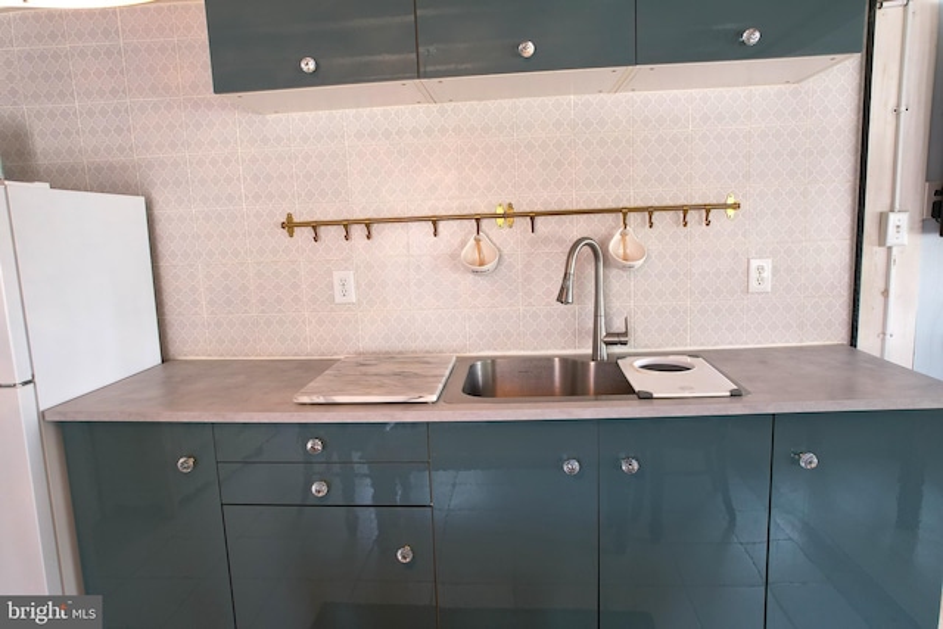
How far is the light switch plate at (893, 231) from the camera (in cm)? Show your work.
Endpoints: (893, 211), (893, 247)
True span: about 11.5 cm
Apparent span = 247 - 211 = 36 px
Focal length: about 520 px
Depth = focal length * true span / apparent span = 520 * 11.5 / 36 = 166.1 cm
